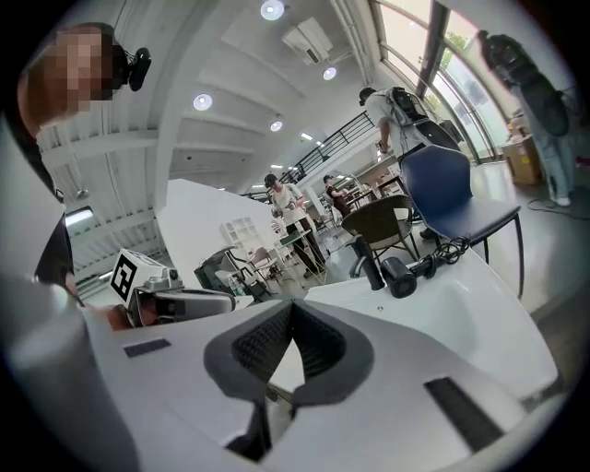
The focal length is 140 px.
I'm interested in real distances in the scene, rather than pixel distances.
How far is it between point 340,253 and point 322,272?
2.193ft

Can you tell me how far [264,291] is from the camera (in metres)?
2.233

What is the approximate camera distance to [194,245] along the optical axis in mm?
2544

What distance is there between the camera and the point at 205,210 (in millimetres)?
3203

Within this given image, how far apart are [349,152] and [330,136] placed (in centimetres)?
117.9

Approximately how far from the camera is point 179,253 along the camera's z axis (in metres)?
2.186

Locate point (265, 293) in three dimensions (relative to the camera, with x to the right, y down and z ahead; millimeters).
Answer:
(-517, 1039, 2236)

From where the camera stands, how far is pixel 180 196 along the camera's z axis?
2689 mm

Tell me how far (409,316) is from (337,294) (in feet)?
0.869

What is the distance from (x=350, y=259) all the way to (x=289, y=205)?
1218mm

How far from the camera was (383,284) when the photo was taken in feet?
1.200

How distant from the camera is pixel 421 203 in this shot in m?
0.605

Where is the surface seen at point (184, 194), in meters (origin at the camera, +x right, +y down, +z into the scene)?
(-2.725, -0.959, 2.839)

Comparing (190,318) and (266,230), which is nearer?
(190,318)

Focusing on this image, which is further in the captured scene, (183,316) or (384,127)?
(384,127)

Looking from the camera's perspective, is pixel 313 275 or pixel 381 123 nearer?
pixel 381 123

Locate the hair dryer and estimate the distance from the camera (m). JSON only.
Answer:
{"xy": [403, 275], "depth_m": 0.272}

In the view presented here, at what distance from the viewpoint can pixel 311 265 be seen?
82.27 inches
